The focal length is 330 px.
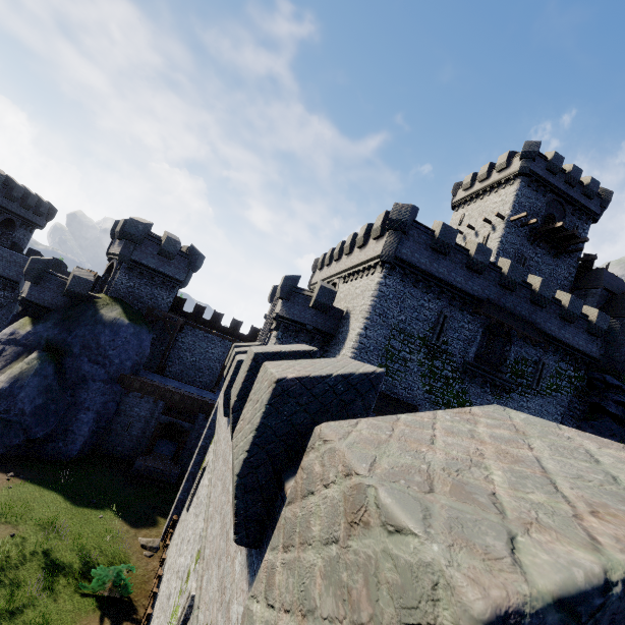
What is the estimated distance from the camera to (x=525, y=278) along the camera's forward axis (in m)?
31.1

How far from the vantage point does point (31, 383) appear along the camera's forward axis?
821 inches

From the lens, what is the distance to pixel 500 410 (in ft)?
6.94

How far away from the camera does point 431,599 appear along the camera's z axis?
79cm

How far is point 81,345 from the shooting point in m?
23.8

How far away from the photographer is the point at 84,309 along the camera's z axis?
25077 mm

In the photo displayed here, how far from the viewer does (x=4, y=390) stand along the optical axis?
66.6ft

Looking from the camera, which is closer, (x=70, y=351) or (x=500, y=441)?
(x=500, y=441)

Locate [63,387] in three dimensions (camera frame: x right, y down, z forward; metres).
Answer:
(-16.80, 5.08, 22.22)

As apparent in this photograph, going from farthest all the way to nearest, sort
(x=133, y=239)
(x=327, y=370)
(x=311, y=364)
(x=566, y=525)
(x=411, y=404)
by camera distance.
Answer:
(x=133, y=239) → (x=411, y=404) → (x=311, y=364) → (x=327, y=370) → (x=566, y=525)

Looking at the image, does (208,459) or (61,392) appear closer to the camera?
(208,459)

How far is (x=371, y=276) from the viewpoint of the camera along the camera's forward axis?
22901 mm

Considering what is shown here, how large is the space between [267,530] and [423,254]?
20.7m

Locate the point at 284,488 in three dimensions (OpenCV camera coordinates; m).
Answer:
(-0.28, 1.75, 3.22)

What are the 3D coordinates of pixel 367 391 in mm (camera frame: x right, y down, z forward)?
(658, 935, 3820)

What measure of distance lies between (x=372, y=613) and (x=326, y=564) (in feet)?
1.16

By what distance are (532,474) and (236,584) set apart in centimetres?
383

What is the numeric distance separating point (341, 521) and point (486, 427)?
1029mm

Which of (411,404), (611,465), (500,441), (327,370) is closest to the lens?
(611,465)

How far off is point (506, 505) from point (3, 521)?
880 inches

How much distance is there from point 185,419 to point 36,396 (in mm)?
9402

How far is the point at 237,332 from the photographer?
112 feet

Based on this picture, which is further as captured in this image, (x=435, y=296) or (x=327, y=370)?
(x=435, y=296)
